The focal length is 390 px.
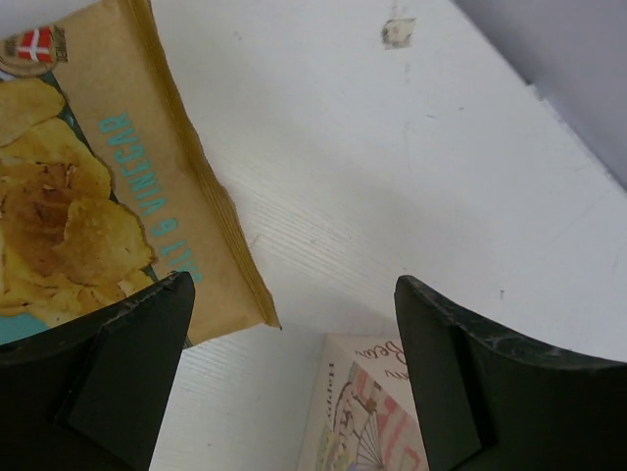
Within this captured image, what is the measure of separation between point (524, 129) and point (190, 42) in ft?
0.989

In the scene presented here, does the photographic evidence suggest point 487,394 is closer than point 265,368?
Yes

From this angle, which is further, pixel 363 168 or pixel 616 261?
pixel 616 261

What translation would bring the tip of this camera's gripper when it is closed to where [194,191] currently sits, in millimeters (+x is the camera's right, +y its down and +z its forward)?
(-53, -41, 50)

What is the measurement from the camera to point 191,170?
199 millimetres

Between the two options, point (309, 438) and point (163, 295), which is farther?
point (309, 438)

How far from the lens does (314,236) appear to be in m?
0.302

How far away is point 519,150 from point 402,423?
27.6cm

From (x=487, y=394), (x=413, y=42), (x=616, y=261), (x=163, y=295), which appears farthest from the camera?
(x=616, y=261)

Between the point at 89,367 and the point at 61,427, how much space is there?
1.2cm

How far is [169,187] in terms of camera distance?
0.629 ft

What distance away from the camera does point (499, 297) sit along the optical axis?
0.387 metres

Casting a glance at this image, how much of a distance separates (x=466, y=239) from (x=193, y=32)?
0.282 meters

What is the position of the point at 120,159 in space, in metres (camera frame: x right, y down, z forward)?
(-0.087, -0.037, 0.178)

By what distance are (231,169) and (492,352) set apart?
0.225 metres

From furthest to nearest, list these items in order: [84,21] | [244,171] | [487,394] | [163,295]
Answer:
[244,171], [84,21], [163,295], [487,394]

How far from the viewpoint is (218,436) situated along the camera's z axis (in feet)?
1.005

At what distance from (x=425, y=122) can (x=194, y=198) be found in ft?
0.690

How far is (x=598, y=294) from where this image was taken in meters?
0.445

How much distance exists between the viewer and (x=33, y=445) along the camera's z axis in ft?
0.223

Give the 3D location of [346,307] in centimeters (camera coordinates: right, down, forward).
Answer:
(3.4, 5.8, 32.4)

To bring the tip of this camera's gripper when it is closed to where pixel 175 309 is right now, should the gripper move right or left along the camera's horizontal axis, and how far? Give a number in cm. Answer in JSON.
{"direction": "left", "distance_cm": 4.0}

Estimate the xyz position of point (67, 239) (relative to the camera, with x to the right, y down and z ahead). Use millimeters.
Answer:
(-109, 0, 174)

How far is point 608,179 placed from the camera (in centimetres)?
41.5

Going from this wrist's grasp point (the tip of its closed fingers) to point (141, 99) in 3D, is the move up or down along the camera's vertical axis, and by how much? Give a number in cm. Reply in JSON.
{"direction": "up", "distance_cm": 8.3}

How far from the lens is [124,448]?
0.097 metres

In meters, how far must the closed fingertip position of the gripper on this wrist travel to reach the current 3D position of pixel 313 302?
0.167
